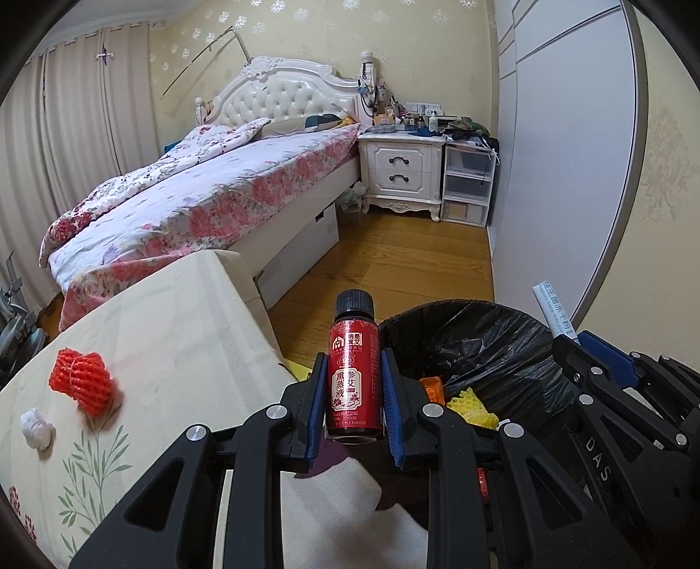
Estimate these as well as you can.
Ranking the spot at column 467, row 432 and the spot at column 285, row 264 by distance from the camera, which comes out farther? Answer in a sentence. The spot at column 285, row 264 is more distant.
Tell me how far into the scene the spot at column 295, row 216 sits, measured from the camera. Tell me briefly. Depth: 110.4 centimetres.
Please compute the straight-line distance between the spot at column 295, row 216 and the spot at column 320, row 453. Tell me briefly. Just about 108.8 centimetres.
